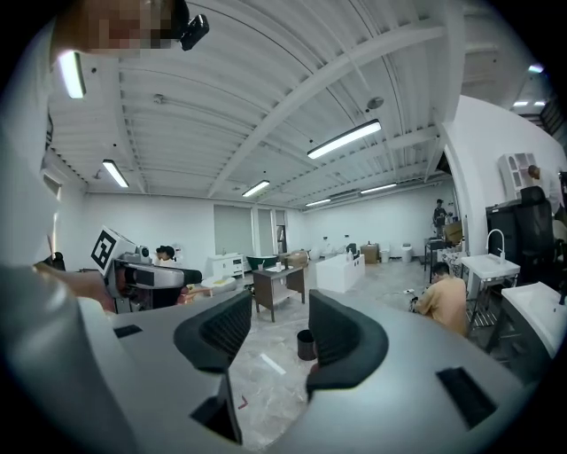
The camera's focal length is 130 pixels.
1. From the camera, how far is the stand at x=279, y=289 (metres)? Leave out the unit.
2.51
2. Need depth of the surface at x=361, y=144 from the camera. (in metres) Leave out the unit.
2.19
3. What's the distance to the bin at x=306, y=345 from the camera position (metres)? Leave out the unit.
1.03
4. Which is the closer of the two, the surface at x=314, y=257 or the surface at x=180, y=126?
surface at x=180, y=126
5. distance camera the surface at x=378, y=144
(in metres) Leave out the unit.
2.09
